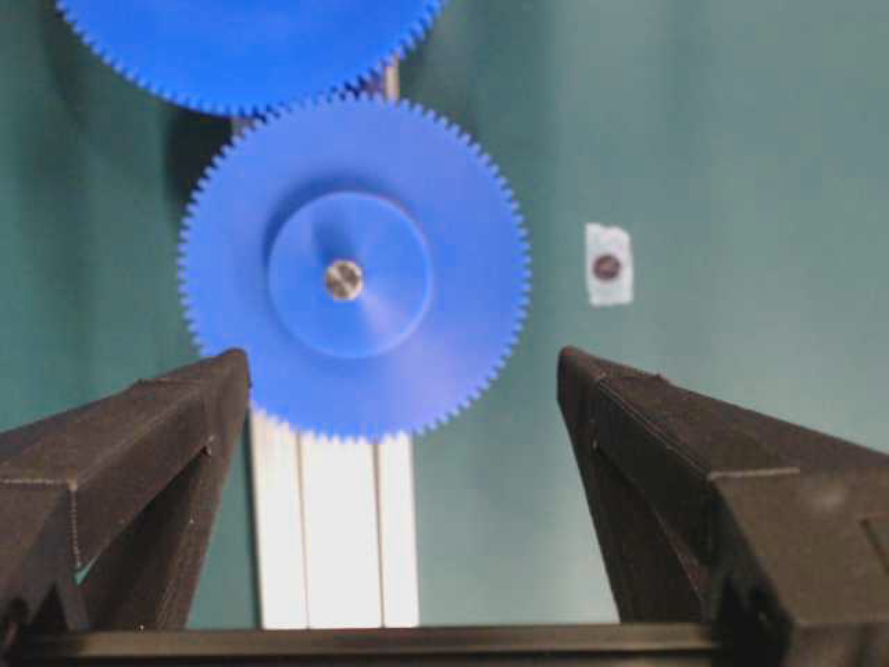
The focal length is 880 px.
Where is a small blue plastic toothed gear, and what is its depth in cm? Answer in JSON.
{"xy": [354, 264], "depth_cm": 28.0}
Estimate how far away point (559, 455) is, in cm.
37.0
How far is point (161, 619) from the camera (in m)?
0.126
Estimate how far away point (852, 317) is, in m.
0.360
